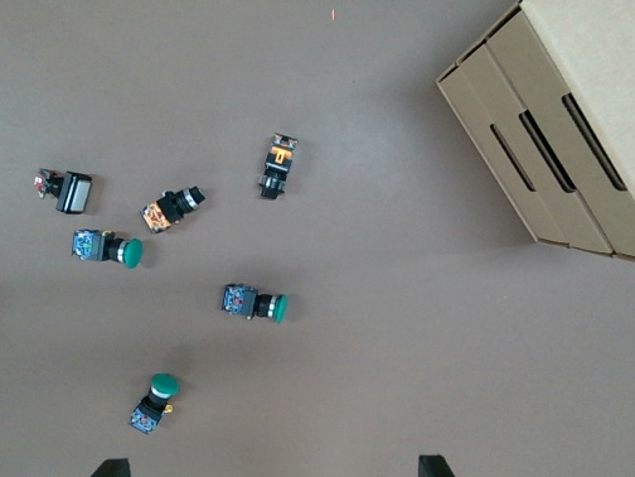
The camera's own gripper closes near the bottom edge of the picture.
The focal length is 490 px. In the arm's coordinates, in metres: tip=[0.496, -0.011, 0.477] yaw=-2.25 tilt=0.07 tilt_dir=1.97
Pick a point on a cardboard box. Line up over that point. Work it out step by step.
Cardboard box: pixel (601, 109)
Spot straight below the gripper: (307, 268)
Error right in the image ≈ 0.226 m
Error up in the image ≈ 0.153 m
Image right, in the arm's axes = (cos(yaw), sin(yaw)) = (cos(-2.25), sin(-2.25)) = (-0.628, -0.778)
Image up, in the arm's axes = (-sin(yaw), cos(yaw)) = (0.778, -0.628)
Move = error right · image right + error up · image up = 0.226 · (-0.628, -0.778) + 0.153 · (0.778, -0.628) = (-0.023, -0.272) m
New position = tip + move = (0.496, -0.011) + (-0.023, -0.272) = (0.473, -0.283) m
Length of the move = √((-0.023)² + (-0.272)²) = 0.273 m
Already lined up (within 0.02 m)? 0.273 ≥ 0.02, so no
